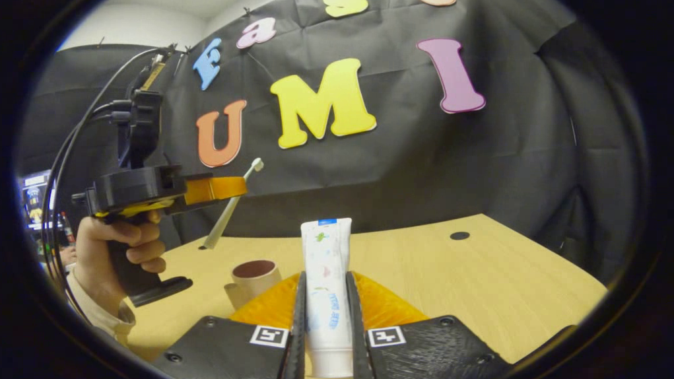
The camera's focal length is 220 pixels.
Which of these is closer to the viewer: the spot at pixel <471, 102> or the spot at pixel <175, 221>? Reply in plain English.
The spot at pixel <471, 102> is the nearer one.
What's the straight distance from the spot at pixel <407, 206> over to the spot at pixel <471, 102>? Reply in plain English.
Close to 42.4cm.
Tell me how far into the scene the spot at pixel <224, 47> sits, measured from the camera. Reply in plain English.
It's roughly 79.5cm from the lens.
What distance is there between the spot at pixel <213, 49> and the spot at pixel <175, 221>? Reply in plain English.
I'd say 120.2cm.
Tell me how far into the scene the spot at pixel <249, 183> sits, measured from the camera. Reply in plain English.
77.4cm, roughly.
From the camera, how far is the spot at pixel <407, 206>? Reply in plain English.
I'd say 64.5cm.
